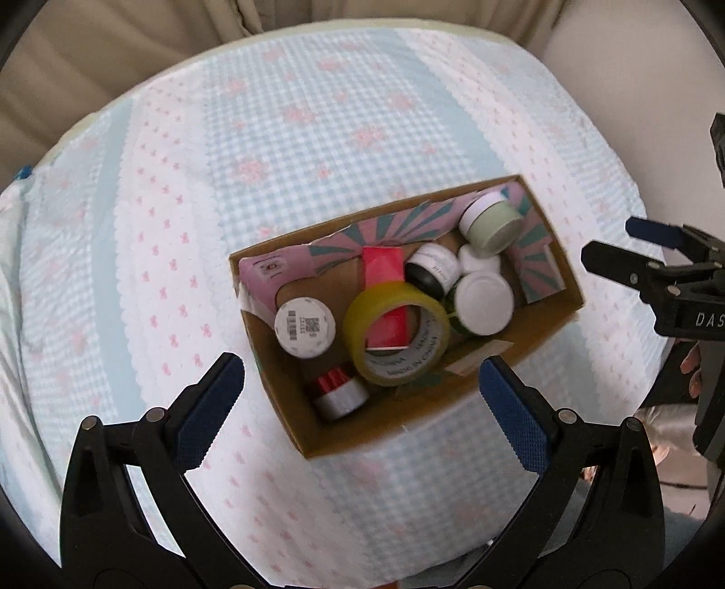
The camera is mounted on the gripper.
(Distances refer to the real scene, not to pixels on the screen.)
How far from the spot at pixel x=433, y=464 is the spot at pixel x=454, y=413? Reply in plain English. Somewhere around 6.0 centimetres.
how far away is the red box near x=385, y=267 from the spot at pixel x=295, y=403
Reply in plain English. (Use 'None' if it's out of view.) Around 14.5 centimetres, point to point.
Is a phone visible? Nope.
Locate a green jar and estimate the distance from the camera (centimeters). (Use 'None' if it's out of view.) x=492, y=224, 25.9 centimetres
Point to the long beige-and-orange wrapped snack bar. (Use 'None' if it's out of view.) None
